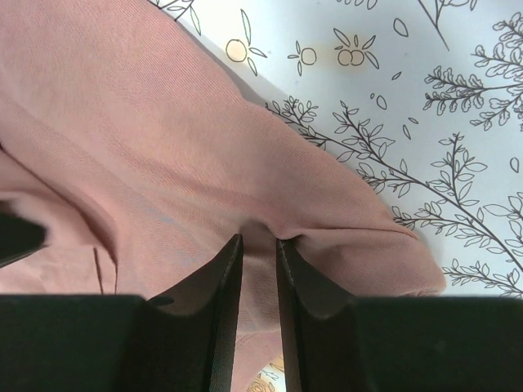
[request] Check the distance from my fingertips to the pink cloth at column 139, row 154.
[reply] approximately 6.7 cm
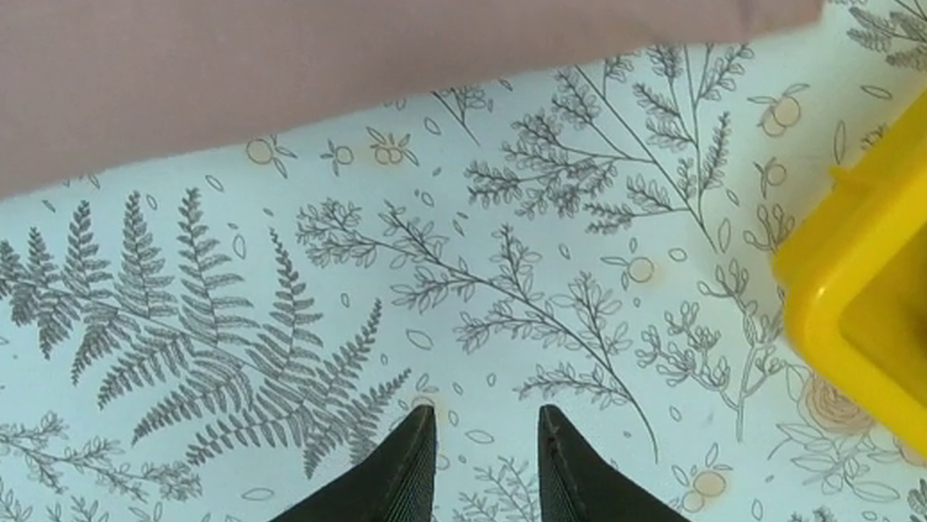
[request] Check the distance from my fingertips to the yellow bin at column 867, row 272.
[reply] approximately 11.1 cm
